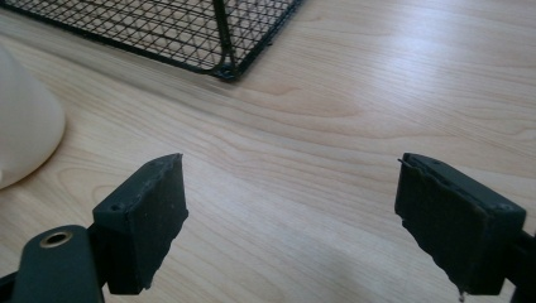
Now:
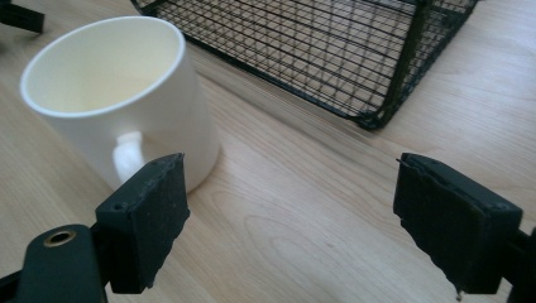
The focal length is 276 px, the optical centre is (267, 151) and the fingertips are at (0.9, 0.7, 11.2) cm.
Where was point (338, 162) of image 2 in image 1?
[196, 117]
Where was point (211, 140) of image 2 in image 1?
[54, 120]
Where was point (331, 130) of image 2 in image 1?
[192, 88]
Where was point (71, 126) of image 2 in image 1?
out of view
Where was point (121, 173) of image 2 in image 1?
out of view
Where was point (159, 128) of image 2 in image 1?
out of view
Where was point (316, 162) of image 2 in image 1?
[174, 121]
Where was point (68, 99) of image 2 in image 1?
out of view
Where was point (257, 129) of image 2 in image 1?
[113, 100]
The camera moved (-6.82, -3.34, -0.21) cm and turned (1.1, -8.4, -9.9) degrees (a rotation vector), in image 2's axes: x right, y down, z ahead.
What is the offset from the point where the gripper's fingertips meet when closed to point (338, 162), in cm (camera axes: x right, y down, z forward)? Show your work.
Same point in image 1: (196, 117)
Lens distortion: small
With the camera's turn undone = (196, 117) rotated by (-1.1, 8.4, 9.9) degrees = (244, 115)
Shift in x = 244 - 338 = -94 px
Pixels from centre = 244 - 267 = -23 px
Depth = (focal length * move right - pixels from centre * move ahead) / shift = (276 * (-6.82) - (-23) * (-0.21)) / (-94) = (-1882.32 - 4.83) / (-94) = -1887.15 / (-94) = 20.1 cm
Right of the camera = (x - centre x) * depth / focal length = (338 - 267) * 20.1 / 276 = 5.2 cm
Down from the camera = (y - centre y) * depth / focal length = (162 - 151) * 20.1 / 276 = 0.8 cm
Offset = (right, down, depth) - fingertips = (5.2, 0.8, 20.1) - (0.9, 0.7, 11.2) = (4.3, 0.1, 8.9) cm
Would the fingertips close on that exact spot? no
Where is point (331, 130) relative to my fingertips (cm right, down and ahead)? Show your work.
Same point in image 1: (192, 88)
Lens distortion: small
With the camera's turn undone = (192, 88) rotated by (-1.1, 8.4, 9.9) degrees = (245, 87)
Shift in x = 245 - 331 = -86 px
Pixels from centre = 245 - 267 = -22 px
Depth = (focal length * move right - pixels from centre * move ahead) / shift = (276 * (-6.82) - (-22) * (-0.21)) / (-86) = (-1882.32 - 4.62) / (-86) = -1886.94 / (-86) = 21.9 cm
Right of the camera = (x - centre x) * depth / focal length = (331 - 267) * 21.9 / 276 = 5.1 cm
Down from the camera = (y - centre y) * depth / focal length = (130 - 151) * 21.9 / 276 = -1.7 cm
Offset = (right, down, depth) - fingertips = (5.1, -1.7, 21.9) - (0.9, 0.7, 11.2) = (4.2, -2.4, 10.7) cm
Would the fingertips close on that exact spot? no
